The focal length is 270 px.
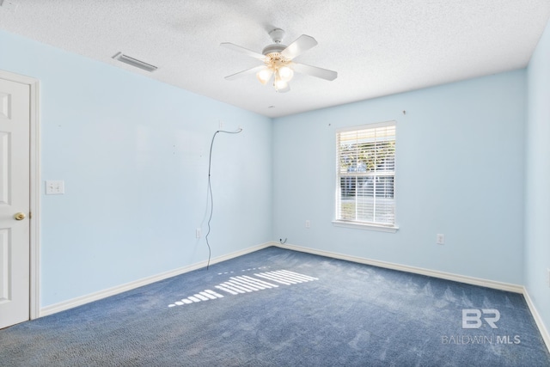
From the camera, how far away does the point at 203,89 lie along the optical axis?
11.4 feet

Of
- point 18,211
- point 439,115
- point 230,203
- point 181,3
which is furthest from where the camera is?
point 230,203

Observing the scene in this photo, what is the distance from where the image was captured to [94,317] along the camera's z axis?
233 centimetres

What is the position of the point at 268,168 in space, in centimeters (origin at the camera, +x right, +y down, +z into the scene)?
(-12, -29, 491)

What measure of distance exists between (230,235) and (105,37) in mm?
2906

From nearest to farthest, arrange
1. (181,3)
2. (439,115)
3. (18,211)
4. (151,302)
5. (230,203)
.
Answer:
(181,3)
(18,211)
(151,302)
(439,115)
(230,203)

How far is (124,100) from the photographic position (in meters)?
2.89

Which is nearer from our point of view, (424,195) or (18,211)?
(18,211)

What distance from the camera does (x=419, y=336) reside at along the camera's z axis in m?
2.04

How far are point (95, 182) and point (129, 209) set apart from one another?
1.45 ft

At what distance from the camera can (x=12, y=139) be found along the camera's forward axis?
86.2 inches

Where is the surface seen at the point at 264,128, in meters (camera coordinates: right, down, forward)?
(-0.19, -0.99, 4.80)

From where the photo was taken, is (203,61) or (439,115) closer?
(203,61)

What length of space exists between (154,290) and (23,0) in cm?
269

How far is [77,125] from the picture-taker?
2557mm

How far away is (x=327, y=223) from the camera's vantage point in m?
4.28

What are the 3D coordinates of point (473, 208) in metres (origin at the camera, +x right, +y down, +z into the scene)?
(2.28, 0.29, 3.05)

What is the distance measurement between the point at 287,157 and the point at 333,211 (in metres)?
1.26

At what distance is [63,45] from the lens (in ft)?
7.79

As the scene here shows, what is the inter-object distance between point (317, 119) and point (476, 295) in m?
3.08

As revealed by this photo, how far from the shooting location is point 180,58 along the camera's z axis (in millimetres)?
2613

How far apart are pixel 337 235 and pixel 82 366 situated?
3.32m

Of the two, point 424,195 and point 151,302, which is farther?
point 424,195
